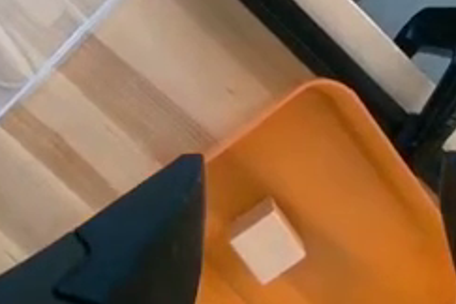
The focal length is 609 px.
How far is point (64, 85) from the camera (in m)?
0.337
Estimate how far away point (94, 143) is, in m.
0.341
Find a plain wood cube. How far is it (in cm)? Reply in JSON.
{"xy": [265, 241], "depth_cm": 33.7}
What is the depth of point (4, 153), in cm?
33.6
